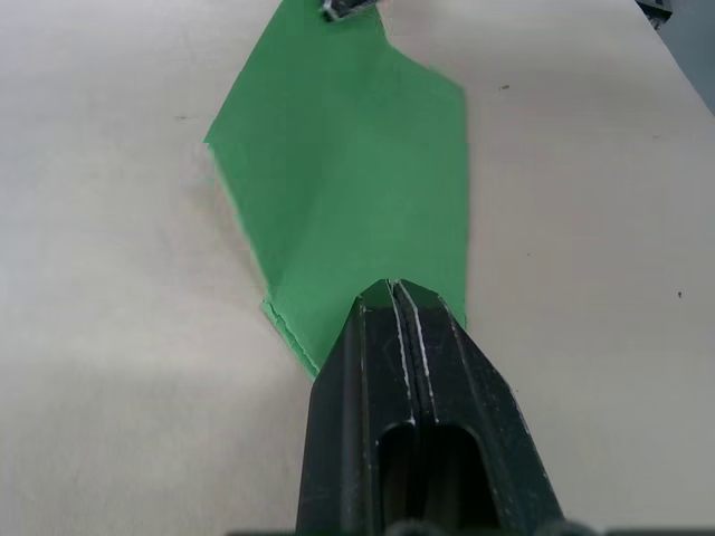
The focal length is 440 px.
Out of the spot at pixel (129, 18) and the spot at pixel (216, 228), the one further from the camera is the spot at pixel (129, 18).
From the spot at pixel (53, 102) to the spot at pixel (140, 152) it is 4 cm.
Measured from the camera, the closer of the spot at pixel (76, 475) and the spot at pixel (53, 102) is the spot at pixel (76, 475).
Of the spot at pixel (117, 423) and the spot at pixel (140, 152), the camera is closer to the spot at pixel (117, 423).
